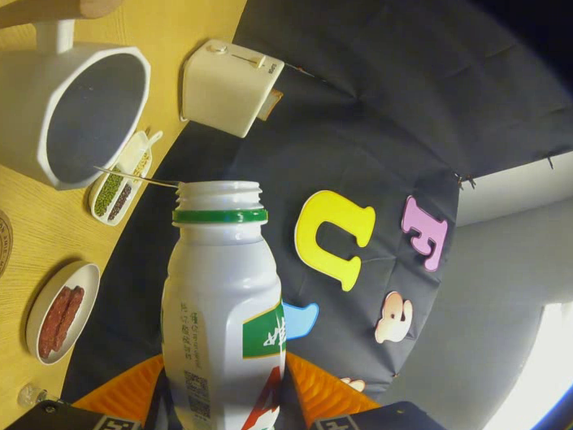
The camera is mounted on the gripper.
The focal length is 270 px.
The Euclidean distance from the white plastic bottle at pixel (222, 329) to the cream box-shaped appliance at pixel (227, 87) measures 0.499 meters.
The surface at (95, 148) has a depth from the camera of 0.118 meters.
Between the cream box-shaped appliance at pixel (227, 87) and the surface at (352, 395), the object deeper in the scene is the cream box-shaped appliance at pixel (227, 87).
The white plastic bottle at pixel (222, 329) appears at a camera distance of 0.082 meters.
The distance between the lens and the surface at (392, 129) is 1.188 meters.
A string stretched from the surface at (62, 341) to the surface at (180, 150) would measure 0.690 meters.
